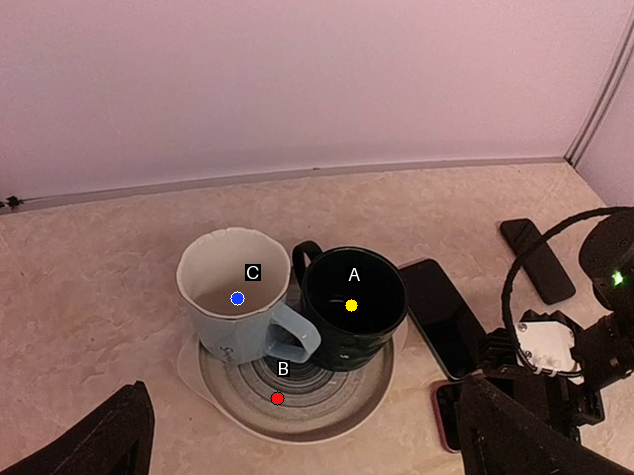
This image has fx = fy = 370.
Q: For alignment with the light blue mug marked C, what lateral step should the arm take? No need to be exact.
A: 5 cm to the left.
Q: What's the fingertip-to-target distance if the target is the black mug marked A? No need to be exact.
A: 26 cm.
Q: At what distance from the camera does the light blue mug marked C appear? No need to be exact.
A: 32 cm.
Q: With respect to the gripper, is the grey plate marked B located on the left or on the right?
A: Left.
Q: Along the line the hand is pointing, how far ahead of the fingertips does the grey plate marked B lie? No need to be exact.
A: 14 cm.
